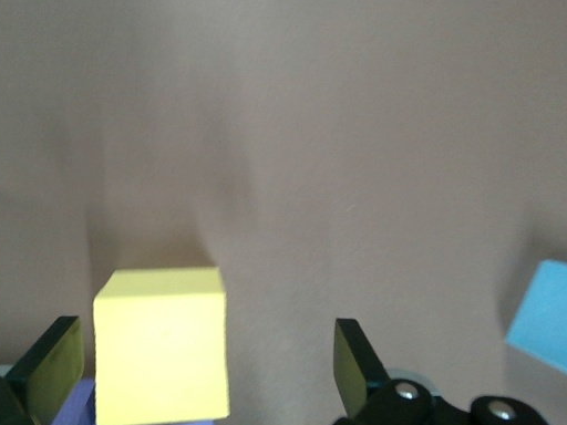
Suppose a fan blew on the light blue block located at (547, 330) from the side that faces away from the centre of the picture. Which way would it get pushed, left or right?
left
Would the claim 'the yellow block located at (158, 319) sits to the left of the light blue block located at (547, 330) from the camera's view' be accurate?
yes
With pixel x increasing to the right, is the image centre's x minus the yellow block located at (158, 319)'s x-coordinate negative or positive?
positive
